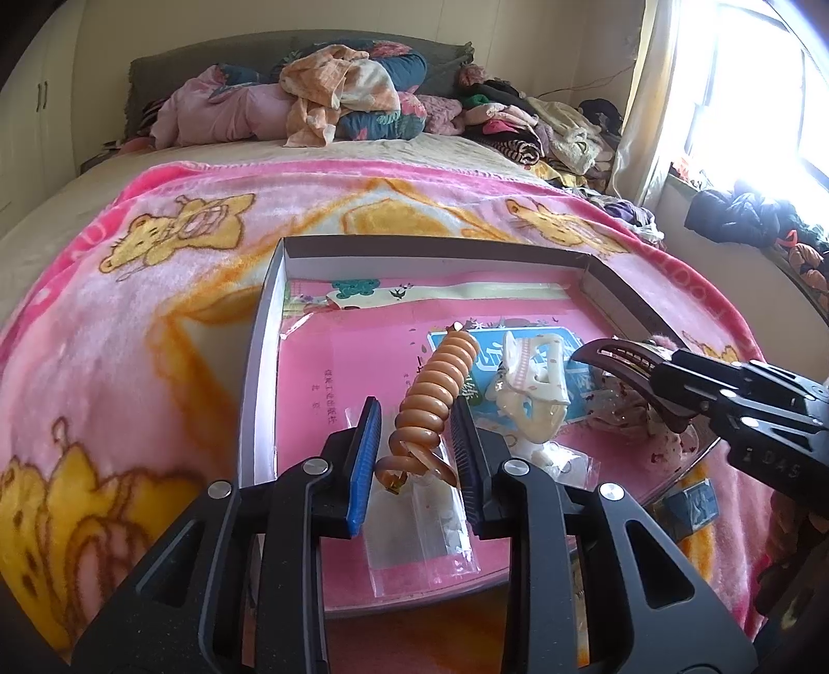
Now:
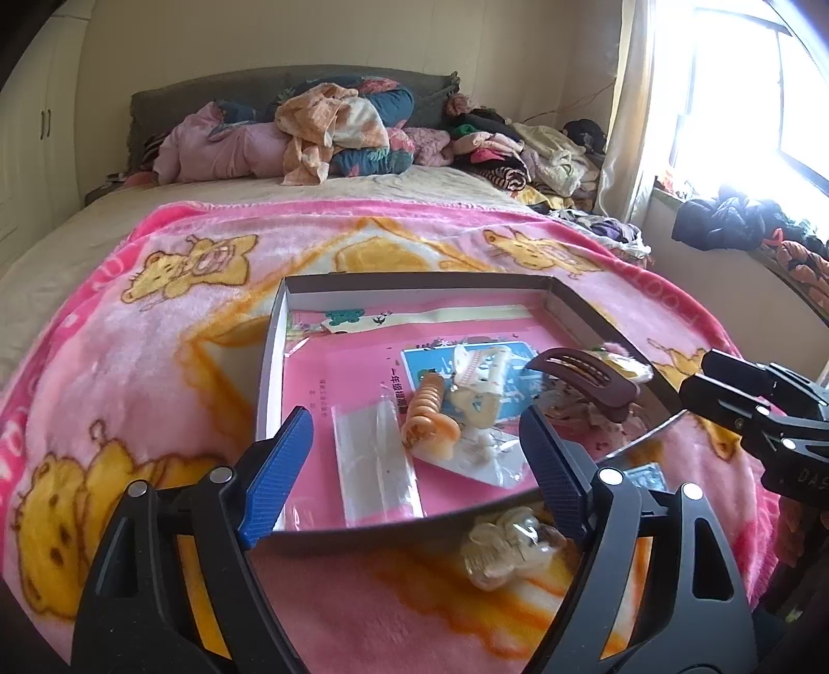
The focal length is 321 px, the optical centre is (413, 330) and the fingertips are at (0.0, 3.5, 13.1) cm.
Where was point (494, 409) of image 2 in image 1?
[552, 417]
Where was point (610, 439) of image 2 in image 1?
[666, 451]
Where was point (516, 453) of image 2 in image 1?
[576, 473]
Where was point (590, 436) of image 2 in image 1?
[647, 446]
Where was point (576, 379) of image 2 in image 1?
[638, 379]
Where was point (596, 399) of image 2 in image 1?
[660, 404]
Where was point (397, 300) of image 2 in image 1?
[418, 271]
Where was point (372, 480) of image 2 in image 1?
[405, 521]
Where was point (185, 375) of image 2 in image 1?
[156, 361]
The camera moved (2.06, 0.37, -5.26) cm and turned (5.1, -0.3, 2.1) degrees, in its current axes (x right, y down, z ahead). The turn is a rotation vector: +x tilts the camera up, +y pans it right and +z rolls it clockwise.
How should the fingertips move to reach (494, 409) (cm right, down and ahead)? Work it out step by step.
Same point in image 1: (552, 417)
Lens distortion: too large to triangulate
Depth by eye ≈ 18.0 cm
Right of the camera ≈ 4.8 cm
Down from the camera ≈ 4.6 cm
Offset = (right, down, depth) - fingertips = (4.8, 4.6, 18.0) - (0.0, 3.5, 13.1) = (4.8, 1.1, 4.9) cm
Would the fingertips close on that exact spot? no
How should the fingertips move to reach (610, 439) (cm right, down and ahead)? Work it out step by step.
Same point in image 1: (666, 451)
Lens distortion: too large to triangulate
Depth by eye ≈ 18.5 cm
Right of the camera ≈ 13.9 cm
Down from the camera ≈ 7.7 cm
Offset = (right, down, depth) - fingertips = (13.9, 7.7, 18.5) - (0.0, 3.5, 13.1) = (13.9, 4.2, 5.4) cm
Would the fingertips close on that exact spot? no
